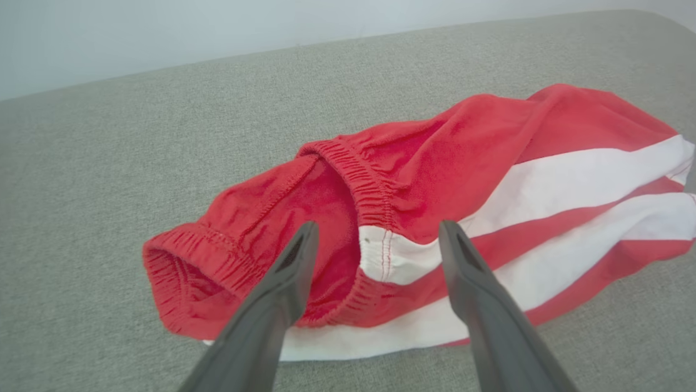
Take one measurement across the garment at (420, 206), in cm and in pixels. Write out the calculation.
True span ≈ 13.0 cm
Opposite edges: (397, 123), (459, 340)
Span in the image = √((459 - 397)² + (340 - 123)²) = 226 px
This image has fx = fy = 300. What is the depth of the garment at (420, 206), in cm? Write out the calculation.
Distance = focal length × true span / span in the image = 300 × 13.0 / 226 = 17.3 cm
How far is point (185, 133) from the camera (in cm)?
24.3
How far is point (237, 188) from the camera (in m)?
0.16
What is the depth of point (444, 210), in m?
0.17
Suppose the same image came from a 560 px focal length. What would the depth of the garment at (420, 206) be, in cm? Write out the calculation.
Distance = focal length × true span / span in the image = 560 × 13.0 / 226 = 32.2 cm
